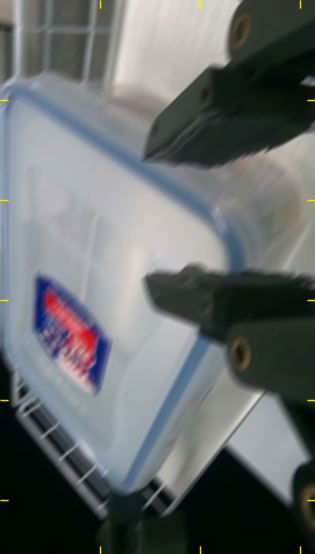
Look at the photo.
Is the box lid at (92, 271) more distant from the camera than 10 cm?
yes
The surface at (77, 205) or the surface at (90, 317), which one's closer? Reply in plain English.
Measured from the camera, the closer of the surface at (90, 317) and the surface at (77, 205) is the surface at (77, 205).
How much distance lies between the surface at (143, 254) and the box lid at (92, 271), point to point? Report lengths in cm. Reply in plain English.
The real-world distance between the surface at (143, 254) and the box lid at (92, 271) is approximately 3.9 cm.
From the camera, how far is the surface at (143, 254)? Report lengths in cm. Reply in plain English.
Measured from the camera, the surface at (143, 254) is 11.6 cm away.
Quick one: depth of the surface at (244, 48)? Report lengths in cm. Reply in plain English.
The estimated depth of the surface at (244, 48) from the camera is 6.4 cm.
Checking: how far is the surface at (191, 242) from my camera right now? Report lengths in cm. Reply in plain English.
Seen from the camera, the surface at (191, 242) lies at a depth of 9.7 cm.
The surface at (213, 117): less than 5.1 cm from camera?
no
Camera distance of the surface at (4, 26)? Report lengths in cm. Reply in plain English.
From the look of it, the surface at (4, 26) is 143.1 cm from the camera.
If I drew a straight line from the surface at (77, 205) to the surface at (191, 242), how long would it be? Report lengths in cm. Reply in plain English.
The direct distance between the surface at (77, 205) and the surface at (191, 242) works out to 5.3 cm.
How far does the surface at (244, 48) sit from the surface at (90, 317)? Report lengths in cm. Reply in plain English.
The surface at (244, 48) lies at a distance from the surface at (90, 317) of about 12.5 cm.
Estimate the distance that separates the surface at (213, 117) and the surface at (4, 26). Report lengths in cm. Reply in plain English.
Going straight from the surface at (213, 117) to the surface at (4, 26) covers 176.9 cm.
